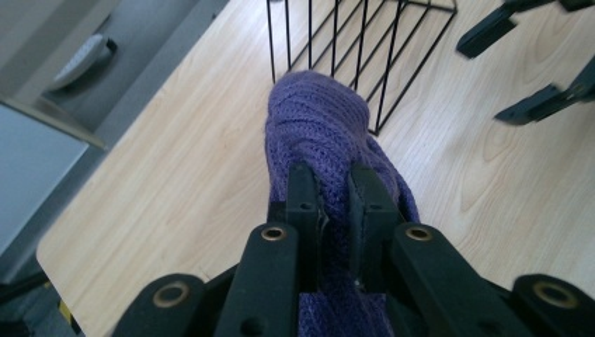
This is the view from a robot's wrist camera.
Of the surface at <337, 212> and the surface at <511, 41>, the lower depth value goes to the surface at <337, 212>.
Of the surface at <472, 98> and the surface at <66, 58>, the lower depth value goes to the surface at <472, 98>.
Of the surface at <177, 233> and the surface at <190, 23>, the lower depth value goes to the surface at <177, 233>.
